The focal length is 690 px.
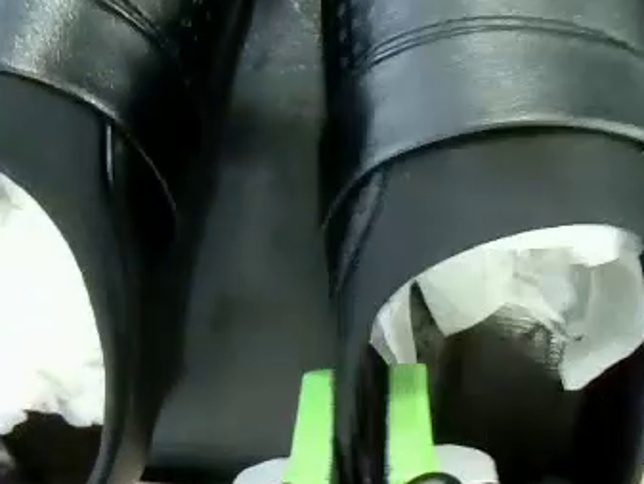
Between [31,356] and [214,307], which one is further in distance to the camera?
[214,307]

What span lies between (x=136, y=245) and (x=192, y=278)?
0.264 ft

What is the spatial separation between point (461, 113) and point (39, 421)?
13.0cm

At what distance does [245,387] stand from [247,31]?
114 millimetres

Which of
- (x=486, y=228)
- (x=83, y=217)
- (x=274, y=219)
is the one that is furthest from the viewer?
(x=274, y=219)

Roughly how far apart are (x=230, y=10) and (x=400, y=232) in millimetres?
95

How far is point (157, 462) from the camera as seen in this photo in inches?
9.21

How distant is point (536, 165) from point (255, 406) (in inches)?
5.92

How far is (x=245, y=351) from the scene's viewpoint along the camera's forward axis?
224 millimetres

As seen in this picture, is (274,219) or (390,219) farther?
(274,219)

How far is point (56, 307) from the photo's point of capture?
154 mm

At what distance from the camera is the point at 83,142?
0.419 ft

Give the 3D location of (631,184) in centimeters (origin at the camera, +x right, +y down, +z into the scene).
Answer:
(5.0, -0.9, 10.4)

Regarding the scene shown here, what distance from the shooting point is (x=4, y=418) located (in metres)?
0.161

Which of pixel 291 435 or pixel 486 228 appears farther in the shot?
pixel 291 435

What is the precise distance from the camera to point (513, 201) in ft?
0.340

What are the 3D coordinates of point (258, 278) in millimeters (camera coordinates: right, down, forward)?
(-20, 11, 218)

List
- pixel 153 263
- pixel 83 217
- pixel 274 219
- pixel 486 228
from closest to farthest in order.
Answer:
1. pixel 486 228
2. pixel 83 217
3. pixel 153 263
4. pixel 274 219

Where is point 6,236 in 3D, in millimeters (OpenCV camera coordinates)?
(-75, -1, 153)

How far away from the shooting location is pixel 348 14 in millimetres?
138

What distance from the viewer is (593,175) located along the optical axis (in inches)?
4.07

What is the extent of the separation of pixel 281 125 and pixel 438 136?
10.3 cm

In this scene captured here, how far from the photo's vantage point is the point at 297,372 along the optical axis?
223 millimetres
